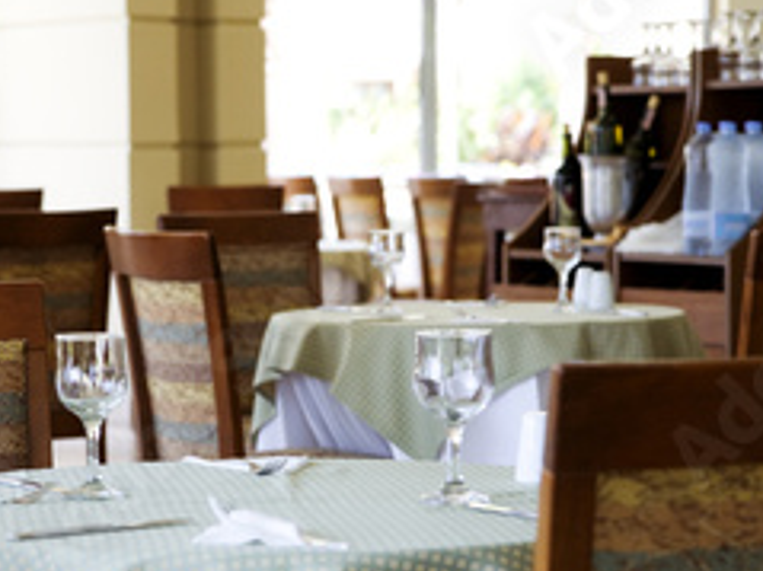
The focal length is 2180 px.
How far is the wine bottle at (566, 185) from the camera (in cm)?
618.4
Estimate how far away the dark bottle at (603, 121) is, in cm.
615.2
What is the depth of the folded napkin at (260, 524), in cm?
209.1
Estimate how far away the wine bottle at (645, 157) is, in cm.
625.2
